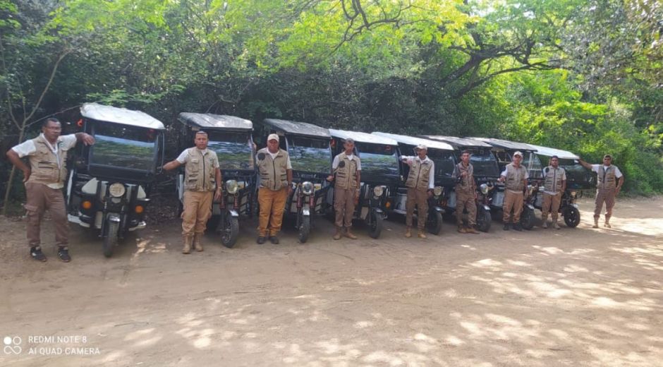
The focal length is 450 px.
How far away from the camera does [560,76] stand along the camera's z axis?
1600 centimetres

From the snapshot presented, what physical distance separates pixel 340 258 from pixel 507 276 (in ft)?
8.09

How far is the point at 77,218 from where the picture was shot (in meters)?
6.63

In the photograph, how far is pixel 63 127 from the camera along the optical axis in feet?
27.3

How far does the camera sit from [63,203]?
6.10 metres

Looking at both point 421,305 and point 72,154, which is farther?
point 72,154

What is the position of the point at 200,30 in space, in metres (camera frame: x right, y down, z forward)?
(-3.17, -3.70, 10.88)

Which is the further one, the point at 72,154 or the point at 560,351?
the point at 72,154

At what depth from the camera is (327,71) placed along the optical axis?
1169cm

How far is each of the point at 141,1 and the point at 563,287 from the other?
811cm

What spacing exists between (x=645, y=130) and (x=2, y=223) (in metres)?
25.6

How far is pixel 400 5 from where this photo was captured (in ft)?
30.6

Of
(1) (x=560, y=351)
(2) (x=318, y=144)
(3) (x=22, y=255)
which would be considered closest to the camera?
(1) (x=560, y=351)

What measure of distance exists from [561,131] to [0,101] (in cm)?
1818

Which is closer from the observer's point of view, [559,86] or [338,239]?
[338,239]

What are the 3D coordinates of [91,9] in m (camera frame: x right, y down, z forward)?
(-4.16, -3.01, 7.78)

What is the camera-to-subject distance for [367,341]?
3846 millimetres

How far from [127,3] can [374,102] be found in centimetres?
698

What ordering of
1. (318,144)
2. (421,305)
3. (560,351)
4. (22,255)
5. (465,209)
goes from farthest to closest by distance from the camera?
(465,209) → (318,144) → (22,255) → (421,305) → (560,351)

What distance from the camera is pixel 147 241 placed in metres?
7.38

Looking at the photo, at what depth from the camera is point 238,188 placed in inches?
296

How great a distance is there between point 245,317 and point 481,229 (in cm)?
698

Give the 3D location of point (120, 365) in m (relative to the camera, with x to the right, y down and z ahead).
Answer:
(-1.57, 1.35, 3.33)
